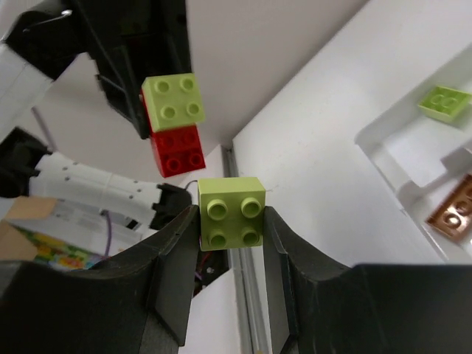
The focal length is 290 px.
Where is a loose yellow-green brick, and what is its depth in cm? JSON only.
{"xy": [446, 102], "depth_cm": 33.3}
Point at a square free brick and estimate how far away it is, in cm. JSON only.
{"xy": [231, 212], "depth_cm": 13.8}
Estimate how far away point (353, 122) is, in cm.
46.5
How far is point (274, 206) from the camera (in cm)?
51.4
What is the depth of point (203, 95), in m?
0.72
